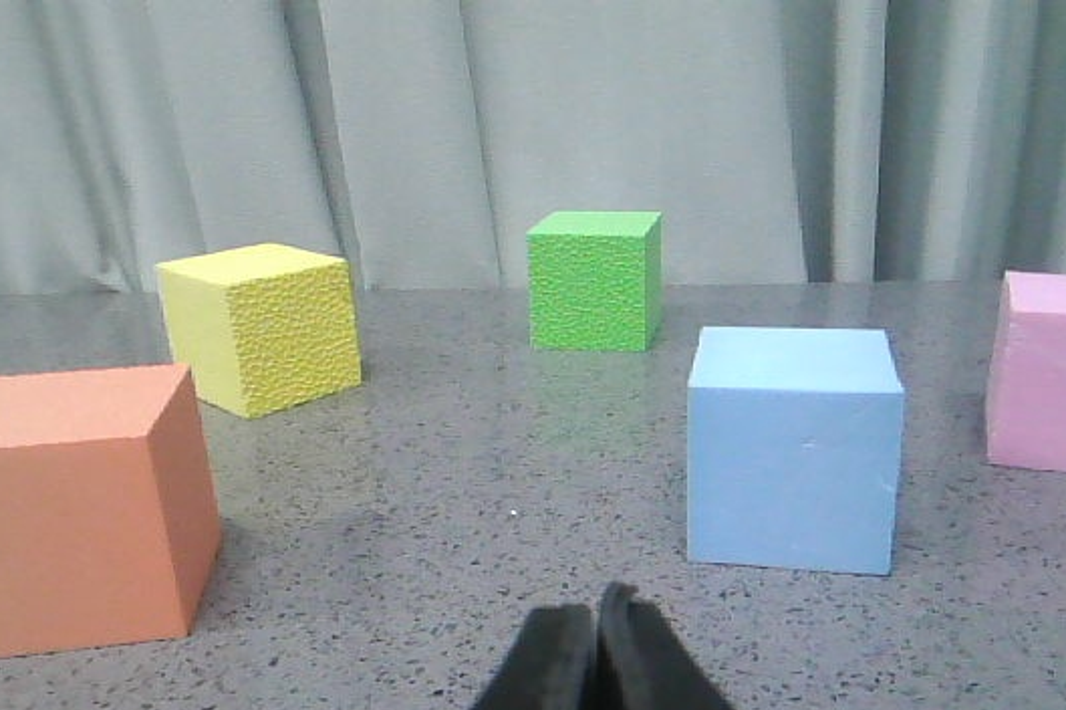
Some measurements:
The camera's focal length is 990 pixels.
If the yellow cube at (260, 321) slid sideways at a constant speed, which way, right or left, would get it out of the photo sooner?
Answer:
left
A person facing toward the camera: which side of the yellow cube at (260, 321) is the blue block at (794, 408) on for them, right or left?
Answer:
left
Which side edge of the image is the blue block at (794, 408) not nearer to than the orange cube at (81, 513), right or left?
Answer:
left
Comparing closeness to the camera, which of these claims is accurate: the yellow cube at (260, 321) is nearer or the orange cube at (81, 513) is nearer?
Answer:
the orange cube is nearer
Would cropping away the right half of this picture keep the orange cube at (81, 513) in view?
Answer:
yes
